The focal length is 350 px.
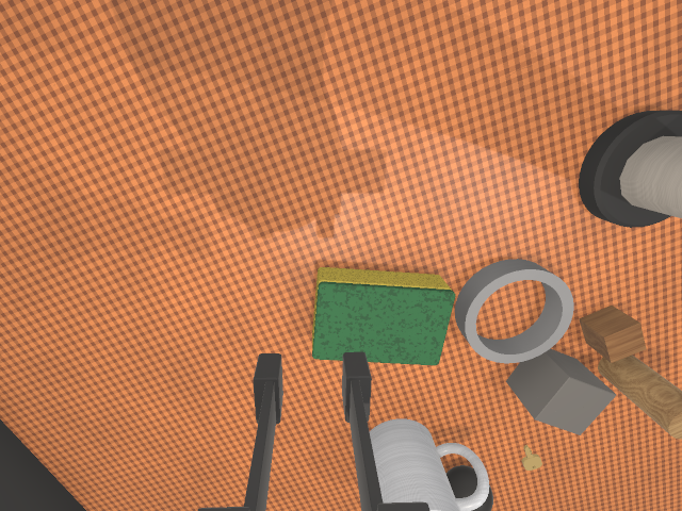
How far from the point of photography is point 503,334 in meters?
0.356

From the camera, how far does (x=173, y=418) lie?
1.190 feet

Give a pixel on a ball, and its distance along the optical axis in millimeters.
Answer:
(467, 484), 380 millimeters

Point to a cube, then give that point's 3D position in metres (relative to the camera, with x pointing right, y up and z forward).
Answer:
(559, 391), at (0.189, -0.118, 0.319)

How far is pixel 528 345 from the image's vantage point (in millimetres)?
341

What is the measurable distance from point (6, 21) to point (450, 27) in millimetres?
311

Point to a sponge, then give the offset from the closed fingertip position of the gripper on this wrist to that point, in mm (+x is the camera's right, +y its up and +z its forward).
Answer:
[380,315], offset (46, 7, 126)

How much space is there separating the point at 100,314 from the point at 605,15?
47.3 cm

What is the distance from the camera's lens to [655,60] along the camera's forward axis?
0.277 meters

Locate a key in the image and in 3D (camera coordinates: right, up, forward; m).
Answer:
(531, 460), at (0.216, -0.235, 0.417)

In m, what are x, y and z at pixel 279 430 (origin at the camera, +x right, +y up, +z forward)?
(-0.068, -0.191, 0.379)

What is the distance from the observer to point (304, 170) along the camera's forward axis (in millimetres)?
283

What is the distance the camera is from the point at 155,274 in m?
0.304

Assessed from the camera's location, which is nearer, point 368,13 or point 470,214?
point 368,13

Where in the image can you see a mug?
(421,467)

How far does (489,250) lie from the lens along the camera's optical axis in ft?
1.057

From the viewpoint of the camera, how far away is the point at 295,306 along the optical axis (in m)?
0.326

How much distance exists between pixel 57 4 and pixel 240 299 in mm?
253

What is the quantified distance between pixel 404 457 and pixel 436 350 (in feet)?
0.387

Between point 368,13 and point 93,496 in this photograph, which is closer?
point 368,13

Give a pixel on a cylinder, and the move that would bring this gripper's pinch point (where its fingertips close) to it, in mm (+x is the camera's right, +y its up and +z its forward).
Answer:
(656, 397), offset (284, -65, 153)

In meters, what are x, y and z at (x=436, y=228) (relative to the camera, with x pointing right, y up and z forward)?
(0.081, 0.023, 0.310)
